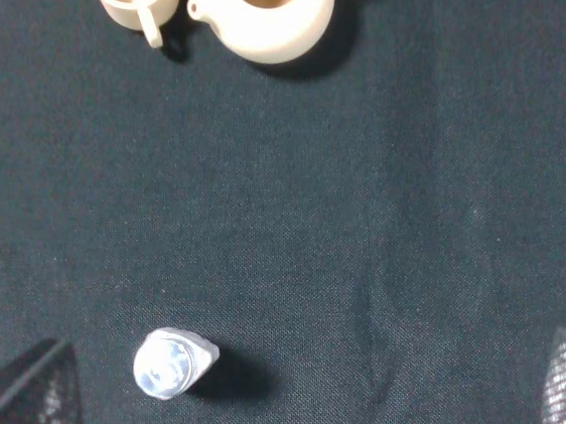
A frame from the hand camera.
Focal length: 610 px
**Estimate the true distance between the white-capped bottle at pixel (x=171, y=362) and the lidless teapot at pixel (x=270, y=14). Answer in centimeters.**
22.0

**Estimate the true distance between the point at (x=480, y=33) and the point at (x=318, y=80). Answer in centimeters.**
12.5

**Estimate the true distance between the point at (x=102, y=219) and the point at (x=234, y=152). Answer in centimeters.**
10.2

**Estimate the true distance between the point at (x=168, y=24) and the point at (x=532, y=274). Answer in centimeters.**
31.3

